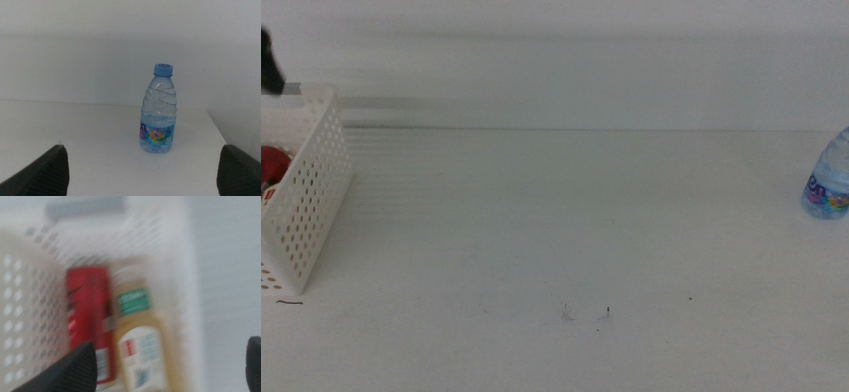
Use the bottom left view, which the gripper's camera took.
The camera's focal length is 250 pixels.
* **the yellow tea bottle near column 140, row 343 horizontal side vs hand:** Left
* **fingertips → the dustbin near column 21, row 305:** 7.9 inches
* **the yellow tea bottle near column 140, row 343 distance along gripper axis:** 4.9 inches
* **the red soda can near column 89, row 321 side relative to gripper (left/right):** Left
